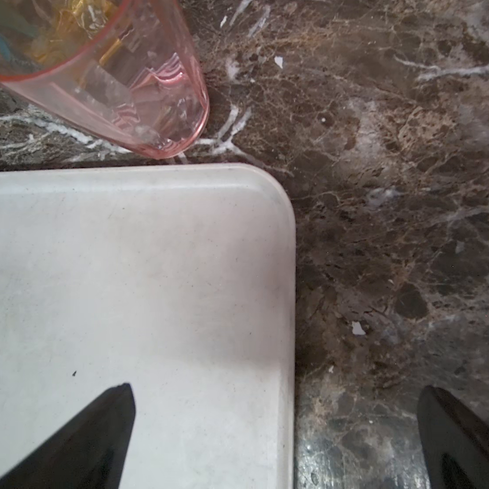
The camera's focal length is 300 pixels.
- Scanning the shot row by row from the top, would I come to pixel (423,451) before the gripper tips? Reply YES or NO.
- NO
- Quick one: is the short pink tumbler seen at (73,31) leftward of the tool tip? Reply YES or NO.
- YES
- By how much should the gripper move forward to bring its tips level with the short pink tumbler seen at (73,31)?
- 12.2 cm
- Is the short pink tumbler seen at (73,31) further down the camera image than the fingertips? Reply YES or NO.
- NO
